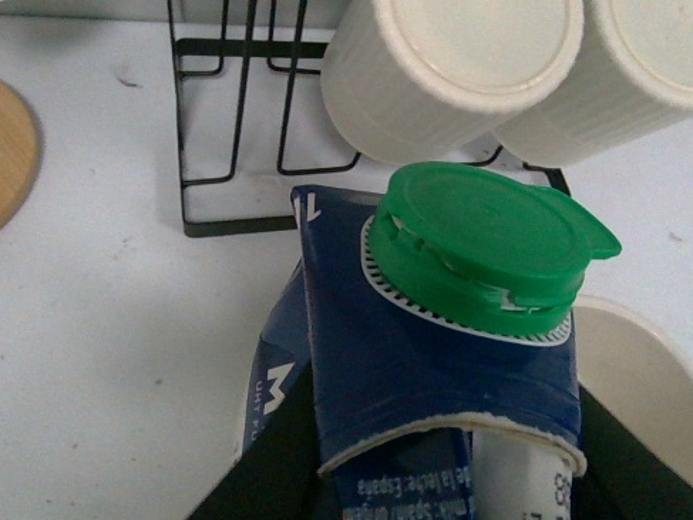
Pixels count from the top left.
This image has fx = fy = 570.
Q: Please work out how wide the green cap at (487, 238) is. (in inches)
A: I'd put it at 1.1 inches.
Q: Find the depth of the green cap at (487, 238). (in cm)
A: It's roughly 7.3 centimeters from the lens.
